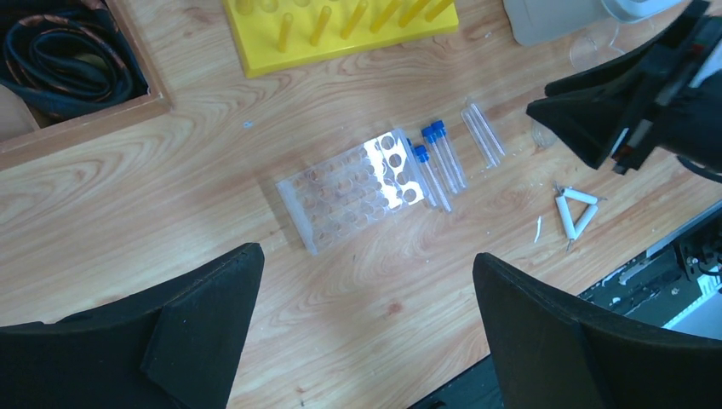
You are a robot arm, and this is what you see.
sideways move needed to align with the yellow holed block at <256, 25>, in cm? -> 10.6 cm left.
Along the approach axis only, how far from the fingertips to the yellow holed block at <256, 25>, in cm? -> ~26.1 cm.
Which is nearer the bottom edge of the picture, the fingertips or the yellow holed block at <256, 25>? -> The fingertips.
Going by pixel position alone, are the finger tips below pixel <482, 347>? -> No.
